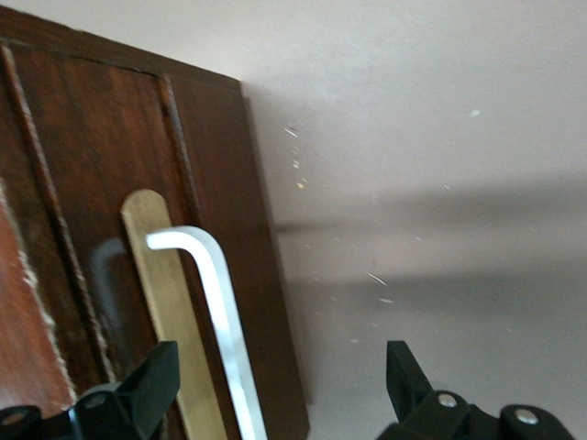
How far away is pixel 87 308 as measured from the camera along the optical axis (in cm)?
13.6

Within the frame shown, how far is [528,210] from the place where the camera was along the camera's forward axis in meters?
0.26

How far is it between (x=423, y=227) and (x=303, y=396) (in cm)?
20.4

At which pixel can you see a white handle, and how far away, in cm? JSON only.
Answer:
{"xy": [215, 312], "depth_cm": 16.8}

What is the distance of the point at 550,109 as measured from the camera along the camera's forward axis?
9.53 inches

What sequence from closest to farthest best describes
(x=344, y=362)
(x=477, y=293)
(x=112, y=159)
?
1. (x=112, y=159)
2. (x=477, y=293)
3. (x=344, y=362)

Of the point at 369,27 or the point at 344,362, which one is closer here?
the point at 369,27

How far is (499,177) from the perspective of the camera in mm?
261

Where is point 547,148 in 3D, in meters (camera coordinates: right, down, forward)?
(0.177, -0.053, 0.248)

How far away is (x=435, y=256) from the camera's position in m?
0.29

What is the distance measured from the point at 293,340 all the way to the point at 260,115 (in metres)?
0.21

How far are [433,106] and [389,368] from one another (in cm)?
19.7

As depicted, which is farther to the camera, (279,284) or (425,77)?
(279,284)

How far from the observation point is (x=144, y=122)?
0.18m

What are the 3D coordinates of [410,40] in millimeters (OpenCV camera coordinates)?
(82, -132, 254)

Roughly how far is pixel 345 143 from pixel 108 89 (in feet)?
0.58

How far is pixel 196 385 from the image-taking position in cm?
19.0

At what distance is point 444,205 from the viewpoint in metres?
0.28
